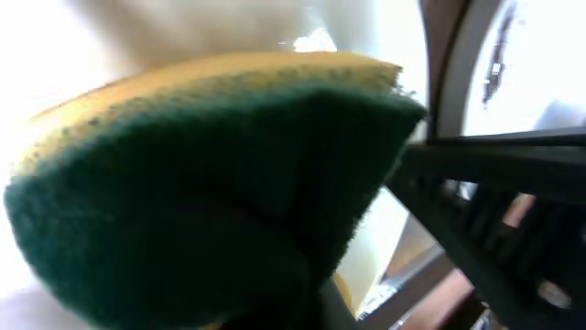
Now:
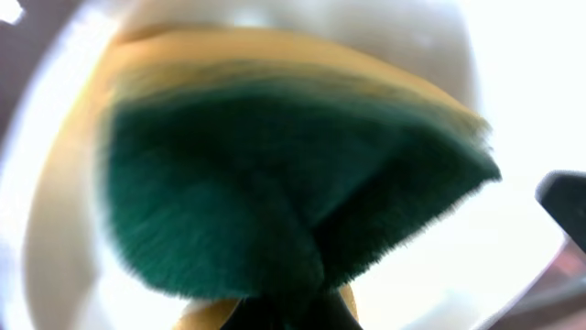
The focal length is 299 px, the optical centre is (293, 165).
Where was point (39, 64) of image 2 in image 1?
out of view
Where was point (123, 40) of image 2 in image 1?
out of view
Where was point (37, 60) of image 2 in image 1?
out of view
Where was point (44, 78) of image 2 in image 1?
out of view
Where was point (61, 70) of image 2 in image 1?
out of view
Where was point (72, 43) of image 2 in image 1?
out of view
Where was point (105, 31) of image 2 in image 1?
out of view
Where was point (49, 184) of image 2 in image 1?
out of view
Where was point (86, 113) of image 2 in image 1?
out of view
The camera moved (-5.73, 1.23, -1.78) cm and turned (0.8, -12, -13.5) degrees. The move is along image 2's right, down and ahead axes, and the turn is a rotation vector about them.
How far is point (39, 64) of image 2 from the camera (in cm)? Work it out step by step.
Same point in image 1: out of view, so can't triangulate
Depth ≈ 6.1 cm
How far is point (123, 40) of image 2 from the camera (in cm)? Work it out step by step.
Same point in image 1: out of view, so can't triangulate
Depth ≈ 6.6 cm
